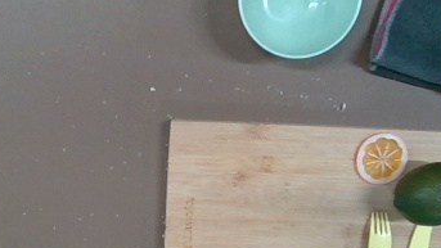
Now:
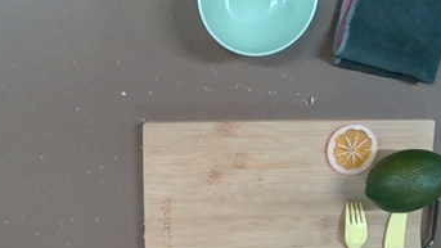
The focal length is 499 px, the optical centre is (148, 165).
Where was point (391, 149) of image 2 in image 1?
[421, 161]
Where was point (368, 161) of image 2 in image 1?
[397, 171]
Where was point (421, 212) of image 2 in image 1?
out of view
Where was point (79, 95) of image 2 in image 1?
[106, 88]
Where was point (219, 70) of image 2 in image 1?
[251, 70]
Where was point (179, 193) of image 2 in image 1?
[203, 193]
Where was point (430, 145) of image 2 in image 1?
out of view
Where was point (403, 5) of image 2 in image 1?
out of view
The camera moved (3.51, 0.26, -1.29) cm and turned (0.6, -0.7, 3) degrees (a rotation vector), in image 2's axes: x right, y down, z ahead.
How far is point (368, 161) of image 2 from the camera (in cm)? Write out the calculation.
In image 1: (397, 171)
Lens distortion: small
With the camera's turn undone = (397, 171) rotated by (-0.6, 0.7, -3) degrees = (405, 163)
Disparity in x = 405 - 368 = 37 px
Pixels from centre = 405 - 148 = 257 px
Depth = (focal length * move right - pixels from centre * move ahead) / disparity = (499 * 3.51 - 257 * (-1.29)) / 37 = (1751.49 - (-331.53)) / 37 = 2083.02 / 37 = 56.3 cm
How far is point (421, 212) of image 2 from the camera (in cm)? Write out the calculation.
In image 1: out of view, so can't triangulate
Depth by eye ≈ 57.2 cm
